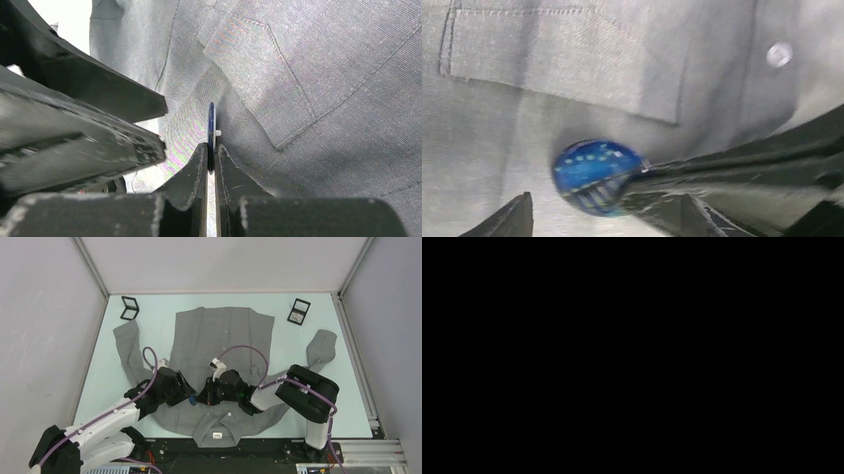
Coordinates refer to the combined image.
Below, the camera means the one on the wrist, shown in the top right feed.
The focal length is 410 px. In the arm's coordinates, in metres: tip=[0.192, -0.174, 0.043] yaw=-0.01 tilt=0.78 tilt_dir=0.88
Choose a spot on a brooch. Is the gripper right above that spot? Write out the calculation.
Brooch: pixel (597, 177)
Where the gripper would land: (575, 181)
Offset right in the image ~ 0.007 m
Offset up in the image ~ 0.002 m
Image right, in the arm's axes = (cos(yaw), sin(yaw)) = (cos(-0.01), sin(-0.01)) = (1.000, -0.010)
Image up, in the arm's axes = (-sin(yaw), cos(yaw)) = (0.010, 1.000)
Move = offset right * image right + offset up * image up = 0.007 * (1.000, -0.010) + 0.002 * (0.010, 1.000) = (0.007, 0.002) m
Target = tip + move = (0.192, -0.174) + (0.007, 0.002) = (0.199, -0.172) m
Length of the move = sqrt(0.007**2 + 0.002**2) = 0.007 m
Lined up (within 0.02 m)? 0.007 < 0.02, so yes
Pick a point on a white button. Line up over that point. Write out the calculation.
White button: pixel (780, 55)
Where the gripper would land: (575, 181)
Offset right in the image ~ 0.133 m
Offset up in the image ~ 0.044 m
Image right, in the arm's axes = (cos(yaw), sin(yaw)) = (cos(-0.01), sin(-0.01)) = (1.000, -0.010)
Image up, in the arm's axes = (-sin(yaw), cos(yaw)) = (0.010, 1.000)
Move = offset right * image right + offset up * image up = 0.133 * (1.000, -0.010) + 0.044 * (0.010, 1.000) = (0.133, 0.043) m
Target = tip + move = (0.192, -0.174) + (0.133, 0.043) = (0.325, -0.131) m
Length of the move = sqrt(0.133**2 + 0.043**2) = 0.140 m
Lined up before the move (within 0.02 m)? 0.140 >= 0.02, so no
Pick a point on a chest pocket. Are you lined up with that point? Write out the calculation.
Chest pocket: pixel (576, 55)
Where the gripper would land: (575, 181)
Offset right in the image ~ 0.005 m
Offset up in the image ~ 0.050 m
Image right, in the arm's axes = (cos(yaw), sin(yaw)) = (cos(-0.01), sin(-0.01)) = (1.000, -0.010)
Image up, in the arm's axes = (-sin(yaw), cos(yaw)) = (0.010, 1.000)
Move = offset right * image right + offset up * image up = 0.005 * (1.000, -0.010) + 0.050 * (0.010, 1.000) = (0.005, 0.050) m
Target = tip + move = (0.192, -0.174) + (0.005, 0.050) = (0.197, -0.124) m
Length of the move = sqrt(0.005**2 + 0.050**2) = 0.050 m
Lined up (within 0.02 m)? 0.050 >= 0.02, so no
